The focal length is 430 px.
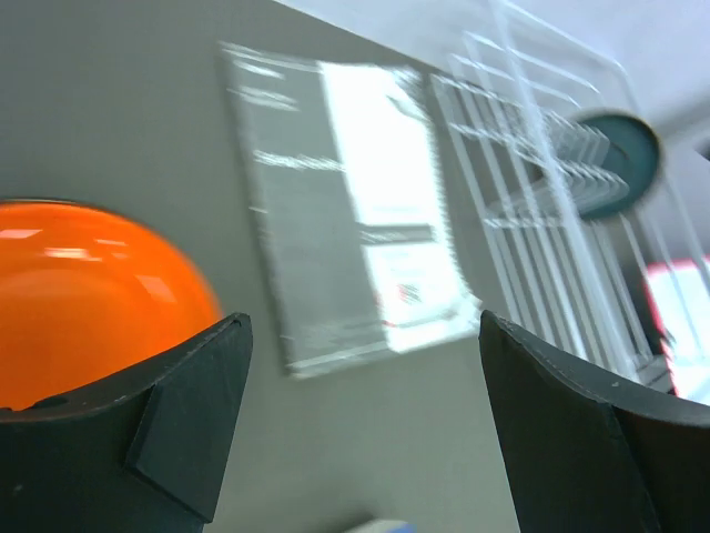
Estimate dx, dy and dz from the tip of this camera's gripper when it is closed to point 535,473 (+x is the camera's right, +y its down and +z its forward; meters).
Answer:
(0.039, 0.028, -0.051)

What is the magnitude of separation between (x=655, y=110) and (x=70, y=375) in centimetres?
90.0

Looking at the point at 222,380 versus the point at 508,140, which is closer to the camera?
the point at 222,380

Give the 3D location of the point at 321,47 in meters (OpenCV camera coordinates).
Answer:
(-0.037, -0.208, 0.407)

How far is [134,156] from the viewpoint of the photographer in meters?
0.273

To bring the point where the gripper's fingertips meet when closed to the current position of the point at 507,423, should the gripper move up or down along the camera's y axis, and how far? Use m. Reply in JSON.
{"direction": "down", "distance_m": 0.024}

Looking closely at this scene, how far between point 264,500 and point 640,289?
597mm

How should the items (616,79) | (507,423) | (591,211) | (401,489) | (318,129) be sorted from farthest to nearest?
(616,79) > (591,211) > (318,129) > (401,489) > (507,423)

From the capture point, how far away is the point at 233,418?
0.130 m

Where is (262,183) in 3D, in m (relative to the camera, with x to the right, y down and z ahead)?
(-0.071, -0.060, 0.314)

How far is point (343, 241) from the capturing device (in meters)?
0.340

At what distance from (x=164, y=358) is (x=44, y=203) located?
167 millimetres

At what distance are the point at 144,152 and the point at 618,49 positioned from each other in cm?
59.0

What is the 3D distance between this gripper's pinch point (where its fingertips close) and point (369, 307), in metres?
0.187

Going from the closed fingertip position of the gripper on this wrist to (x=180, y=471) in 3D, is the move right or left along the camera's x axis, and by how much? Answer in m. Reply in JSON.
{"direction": "left", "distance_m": 0.040}

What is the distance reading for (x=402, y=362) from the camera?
1.142ft

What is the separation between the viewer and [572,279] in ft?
1.762

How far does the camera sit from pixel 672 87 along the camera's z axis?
677 mm

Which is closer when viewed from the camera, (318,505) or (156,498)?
(156,498)

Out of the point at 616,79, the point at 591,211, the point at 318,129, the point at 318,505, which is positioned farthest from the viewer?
the point at 616,79

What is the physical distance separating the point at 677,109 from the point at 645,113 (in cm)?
6.3

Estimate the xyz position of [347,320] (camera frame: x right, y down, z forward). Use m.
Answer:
(-0.010, 0.039, 0.320)

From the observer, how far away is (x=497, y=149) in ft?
1.742

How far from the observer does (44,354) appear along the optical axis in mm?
209

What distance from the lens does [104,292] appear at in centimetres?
22.8

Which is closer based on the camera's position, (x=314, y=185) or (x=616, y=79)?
(x=314, y=185)
